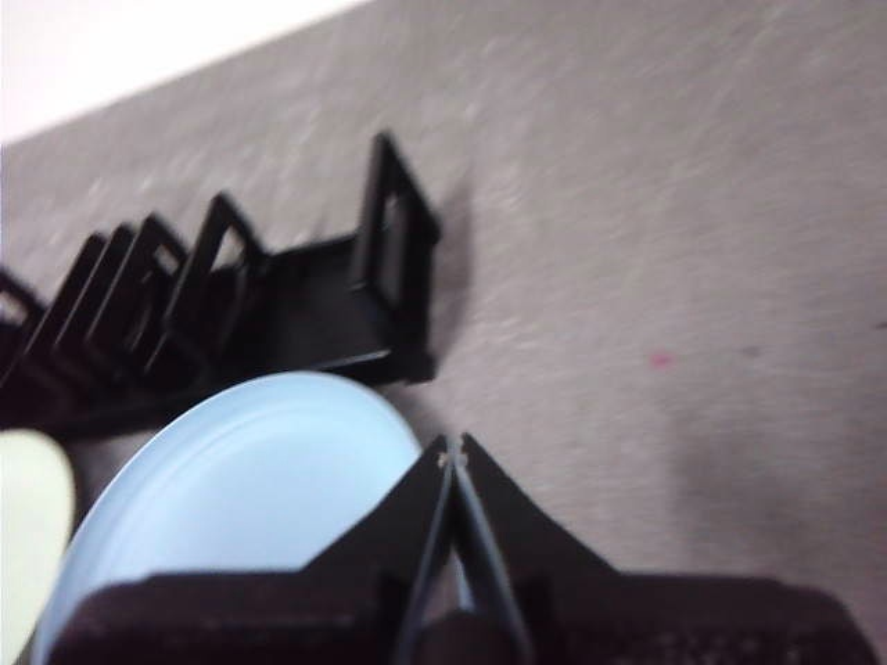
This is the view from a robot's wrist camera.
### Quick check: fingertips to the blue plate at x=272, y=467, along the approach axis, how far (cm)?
17.4 cm

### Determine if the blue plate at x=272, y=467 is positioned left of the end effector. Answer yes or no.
Yes

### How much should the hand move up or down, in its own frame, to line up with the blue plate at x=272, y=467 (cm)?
Down by 11.2 cm

